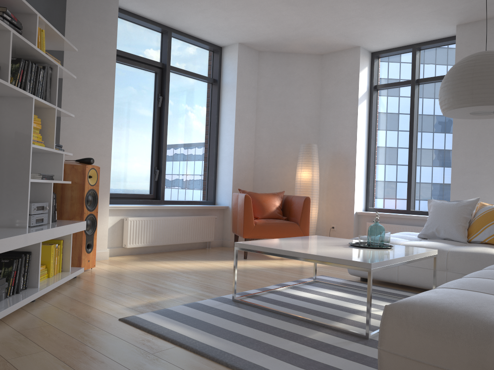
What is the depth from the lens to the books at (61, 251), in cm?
362.5
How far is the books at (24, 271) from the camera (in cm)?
300.1
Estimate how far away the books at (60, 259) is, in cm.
359.8
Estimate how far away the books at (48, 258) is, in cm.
339.3
